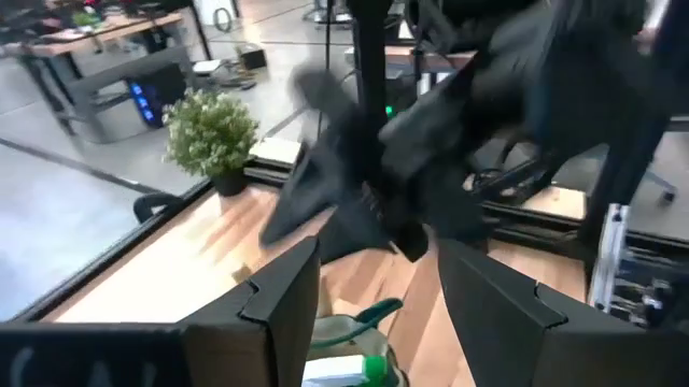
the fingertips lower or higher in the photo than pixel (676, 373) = higher
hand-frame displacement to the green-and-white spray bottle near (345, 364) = left 0.012 m; down 0.158 m; forward 0.111 m
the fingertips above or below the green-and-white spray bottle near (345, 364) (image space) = above
